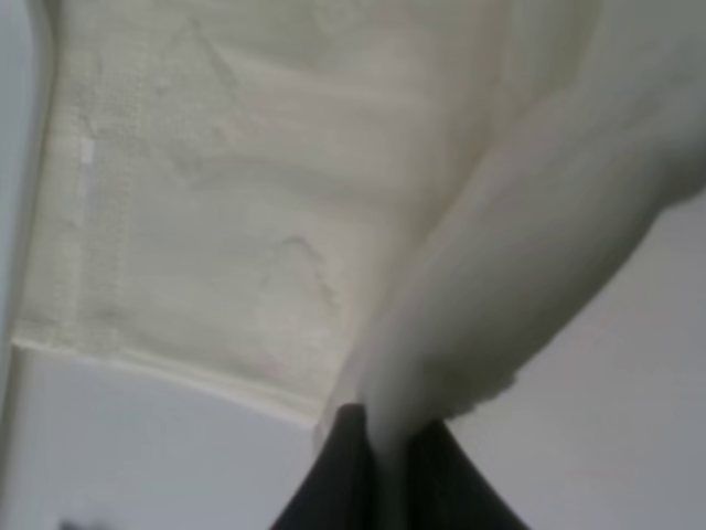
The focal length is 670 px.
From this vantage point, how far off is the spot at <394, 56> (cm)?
19.1

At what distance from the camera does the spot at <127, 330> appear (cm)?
21.8

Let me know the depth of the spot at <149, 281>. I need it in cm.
21.5

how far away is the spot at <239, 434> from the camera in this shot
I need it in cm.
21.2

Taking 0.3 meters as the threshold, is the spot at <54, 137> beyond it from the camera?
no

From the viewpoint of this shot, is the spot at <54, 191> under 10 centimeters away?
no

